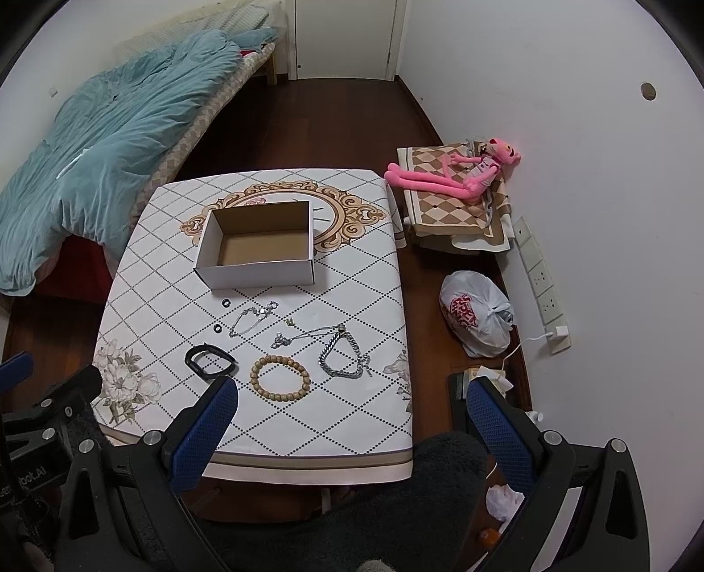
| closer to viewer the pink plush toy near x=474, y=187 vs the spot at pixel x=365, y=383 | The spot at pixel x=365, y=383. |
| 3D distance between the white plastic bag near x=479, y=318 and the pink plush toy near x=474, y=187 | 40 centimeters. |
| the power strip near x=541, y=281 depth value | 69 centimeters. |
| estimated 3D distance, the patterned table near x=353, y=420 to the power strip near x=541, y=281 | 70 centimeters. |
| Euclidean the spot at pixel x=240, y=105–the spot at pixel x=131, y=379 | 209 centimeters. |
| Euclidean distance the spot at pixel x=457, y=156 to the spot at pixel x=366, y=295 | 81 centimeters. |
